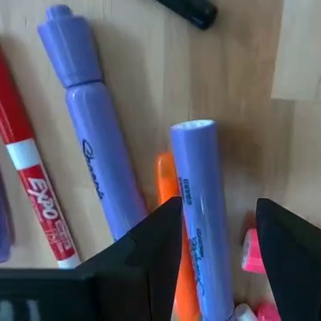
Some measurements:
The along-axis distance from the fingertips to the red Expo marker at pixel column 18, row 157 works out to 2.3 cm.
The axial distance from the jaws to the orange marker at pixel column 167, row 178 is 1.7 cm.
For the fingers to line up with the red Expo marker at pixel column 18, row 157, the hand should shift 8.9 cm left.
